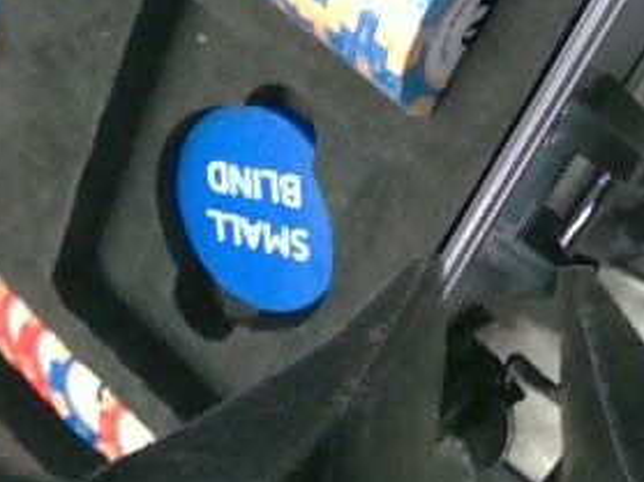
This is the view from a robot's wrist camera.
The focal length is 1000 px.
Q: Compared with the spot at pixel (628, 130), is the spot at pixel (31, 420) farther from the camera?
A: Yes.
Q: Range to the spot at pixel (562, 81)?
A: Maybe 15.2 cm.
Q: Please estimate how far the spot at pixel (628, 130) lies from the spot at pixel (132, 347).
A: It's about 14.0 cm.
Q: In this image, is the spot at pixel (132, 347) over 60 cm away from the camera?
A: No.
